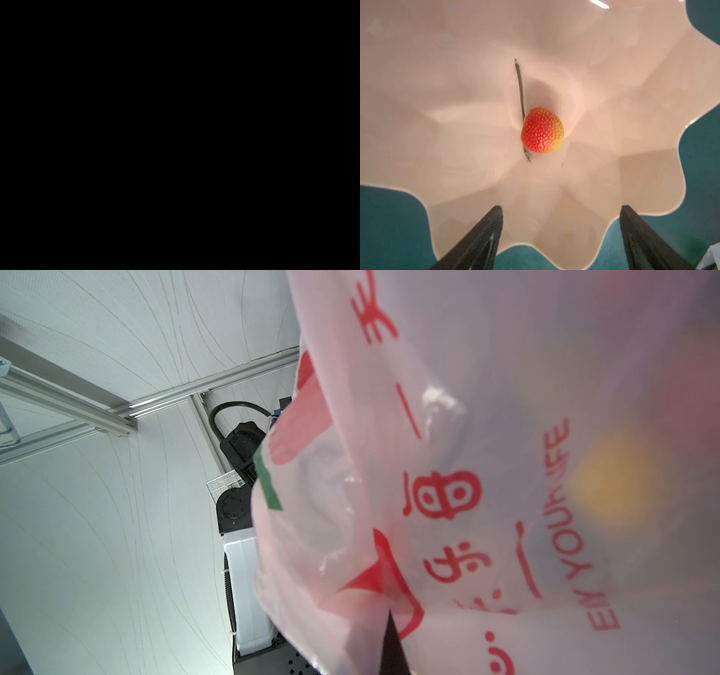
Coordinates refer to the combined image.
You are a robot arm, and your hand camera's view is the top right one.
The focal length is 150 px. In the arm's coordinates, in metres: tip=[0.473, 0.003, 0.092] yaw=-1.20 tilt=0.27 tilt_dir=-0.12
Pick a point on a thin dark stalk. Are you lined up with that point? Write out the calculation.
Thin dark stalk: at (521, 93)
Spot straight below the gripper: (551, 168)
Gap right in the picture ~ -0.028 m
Gap up in the picture ~ 0.071 m
Picture right, in the arm's axes = (cos(yaw), sin(yaw)) = (cos(-1.20), sin(-1.20)) = (0.362, -0.932)
Picture up, in the arm's axes = (-sin(yaw), cos(yaw)) = (0.932, 0.362)
Move = gap right * picture right + gap up * picture up = -0.028 * (0.362, -0.932) + 0.071 * (0.932, 0.362) = (0.056, 0.052) m
New position = tip + move = (0.473, 0.003) + (0.056, 0.052) = (0.529, 0.055) m
Length of the move = sqrt(0.056**2 + 0.052**2) = 0.076 m
Lined up (within 0.02 m)? 0.076 >= 0.02, so no
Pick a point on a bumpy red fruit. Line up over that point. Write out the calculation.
Bumpy red fruit: at (542, 130)
Spot straight below the gripper: (551, 168)
Gap right in the picture ~ -0.009 m
Gap up in the picture ~ 0.041 m
Picture right, in the arm's axes = (cos(yaw), sin(yaw)) = (cos(-1.20), sin(-1.20)) = (0.362, -0.932)
Picture up, in the arm's axes = (-sin(yaw), cos(yaw)) = (0.932, 0.362)
Move = gap right * picture right + gap up * picture up = -0.009 * (0.362, -0.932) + 0.041 * (0.932, 0.362) = (0.035, 0.023) m
New position = tip + move = (0.473, 0.003) + (0.035, 0.023) = (0.508, 0.026) m
Length of the move = sqrt(0.035**2 + 0.023**2) = 0.042 m
Lined up to begin with (within 0.02 m)? 0.042 >= 0.02, so no
